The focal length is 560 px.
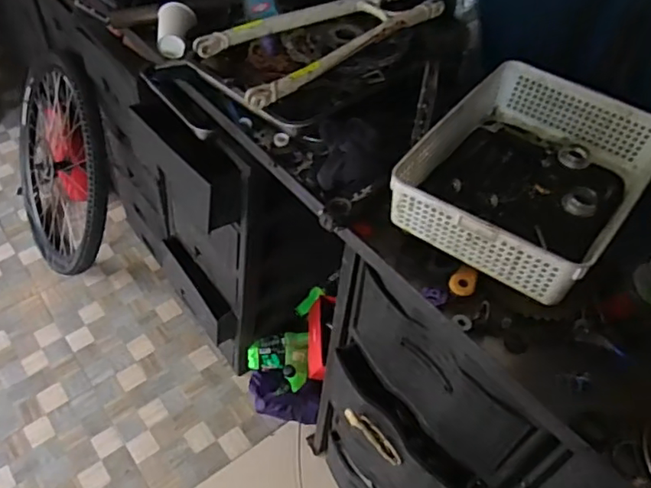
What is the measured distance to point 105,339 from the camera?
159.6 centimetres

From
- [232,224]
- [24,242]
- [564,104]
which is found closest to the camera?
[564,104]

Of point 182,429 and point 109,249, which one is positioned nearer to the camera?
point 182,429

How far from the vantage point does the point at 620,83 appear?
84.8 cm

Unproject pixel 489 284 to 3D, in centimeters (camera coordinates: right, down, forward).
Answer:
(20.7, 5.3, 74.2)

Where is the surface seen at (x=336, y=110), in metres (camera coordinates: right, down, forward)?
(0.015, -0.193, 0.828)

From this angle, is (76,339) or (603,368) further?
(76,339)

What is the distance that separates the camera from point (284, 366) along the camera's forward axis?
4.686 ft

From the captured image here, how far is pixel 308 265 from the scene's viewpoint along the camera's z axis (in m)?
1.496

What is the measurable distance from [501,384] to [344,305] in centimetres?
33.1

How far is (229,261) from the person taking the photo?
1.264 meters

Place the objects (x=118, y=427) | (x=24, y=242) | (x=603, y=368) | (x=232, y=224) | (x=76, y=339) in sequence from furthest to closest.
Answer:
(x=24, y=242) > (x=76, y=339) > (x=118, y=427) > (x=232, y=224) > (x=603, y=368)

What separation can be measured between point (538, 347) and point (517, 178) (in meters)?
0.236

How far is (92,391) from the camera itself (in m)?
1.488

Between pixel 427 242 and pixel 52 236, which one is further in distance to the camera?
pixel 52 236

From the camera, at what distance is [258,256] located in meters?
1.186

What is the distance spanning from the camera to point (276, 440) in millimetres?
1448

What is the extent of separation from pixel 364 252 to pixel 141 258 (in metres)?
1.222

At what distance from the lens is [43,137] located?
171.2 cm

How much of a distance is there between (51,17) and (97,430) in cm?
115.1

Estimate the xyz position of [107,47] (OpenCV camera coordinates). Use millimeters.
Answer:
(-507, -458, 1274)

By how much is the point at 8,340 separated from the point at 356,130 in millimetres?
1310

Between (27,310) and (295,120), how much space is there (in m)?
1.250
